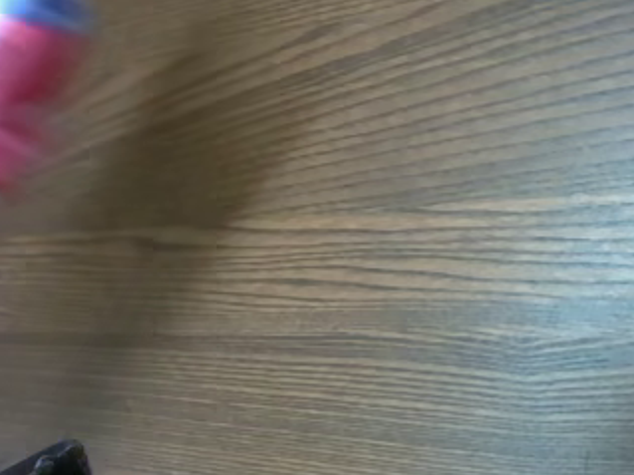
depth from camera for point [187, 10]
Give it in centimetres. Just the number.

46.8

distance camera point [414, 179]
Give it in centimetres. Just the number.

36.6

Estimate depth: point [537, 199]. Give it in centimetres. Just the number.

32.9

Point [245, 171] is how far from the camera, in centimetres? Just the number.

42.7

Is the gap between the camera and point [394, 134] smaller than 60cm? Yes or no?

yes

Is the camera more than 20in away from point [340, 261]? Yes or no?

no

